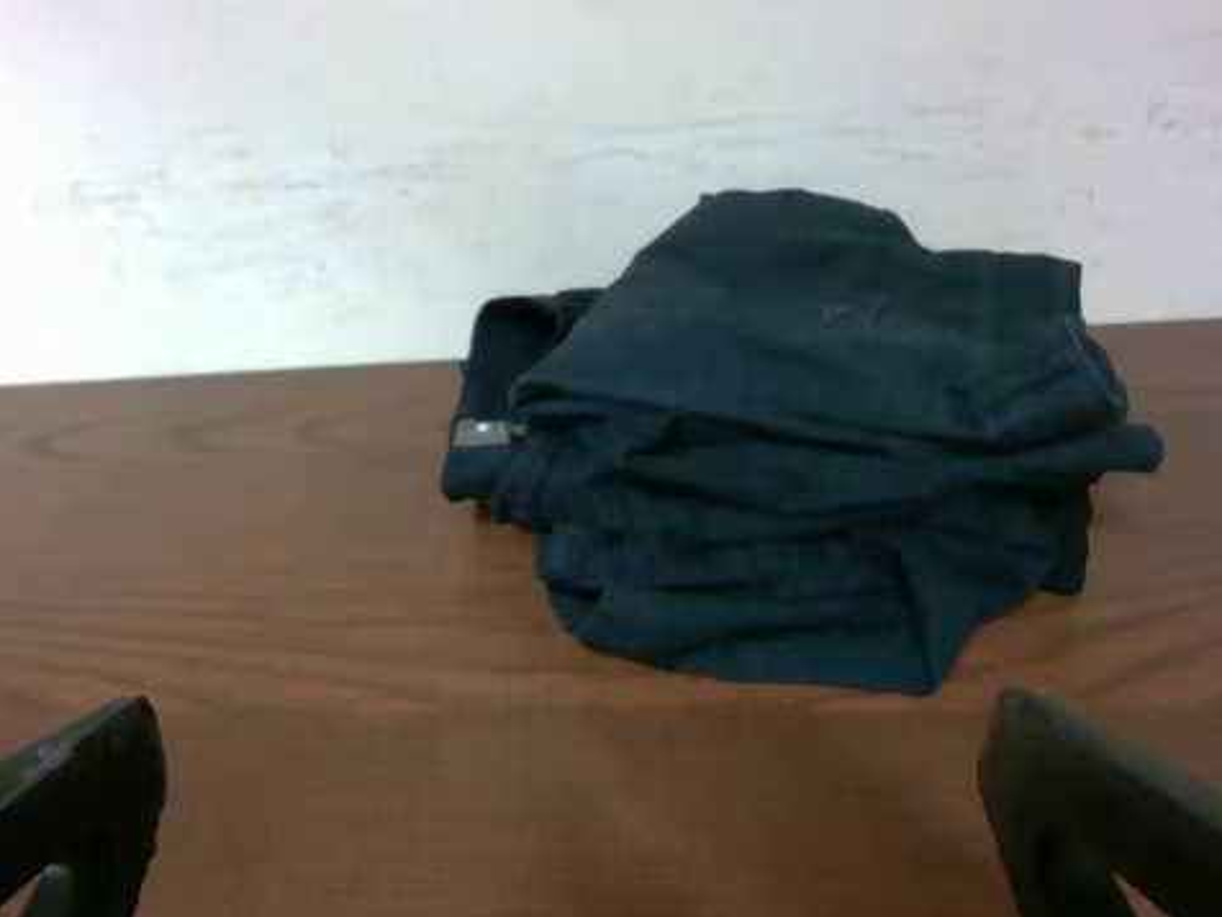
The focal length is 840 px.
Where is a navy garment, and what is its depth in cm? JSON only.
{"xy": [797, 432], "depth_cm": 34.0}
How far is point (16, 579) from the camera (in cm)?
43.8
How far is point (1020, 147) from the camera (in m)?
0.521
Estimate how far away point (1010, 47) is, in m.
0.493
